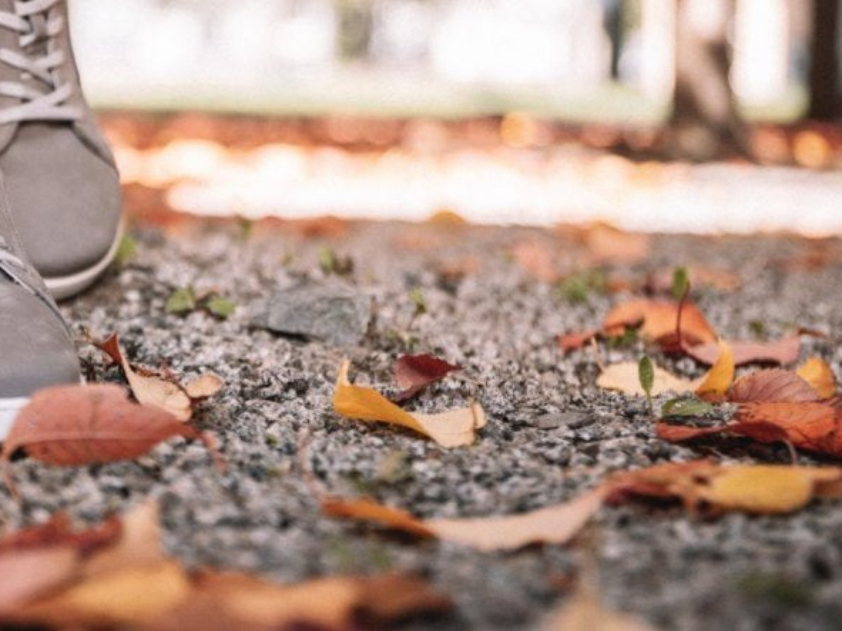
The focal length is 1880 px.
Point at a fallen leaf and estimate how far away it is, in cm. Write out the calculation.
Position in the image: (482, 527)
Endpoints: (322, 510), (584, 522)
Size in the image = √((584 − 322)² + (522 − 510)²) = 262 px
Real size ≈ 9.1 cm
Depth = focal length × real size ÷ size in the image = 1880 × 9.1 ÷ 262 = 65.3 cm
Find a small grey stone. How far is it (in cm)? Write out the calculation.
Position in the image: (318, 312)
Endpoints: (261, 312), (369, 315)
Size in the image = √((369 − 261)² + (315 − 312)²) = 108 px
Real size ≈ 5.2 cm
Depth = focal length × real size ÷ size in the image = 1880 × 5.2 ÷ 108 = 90.5 cm
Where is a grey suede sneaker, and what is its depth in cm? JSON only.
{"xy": [32, 94], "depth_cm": 90.7}
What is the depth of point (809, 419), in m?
0.728
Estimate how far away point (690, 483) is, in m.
0.672
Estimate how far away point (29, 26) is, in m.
0.907
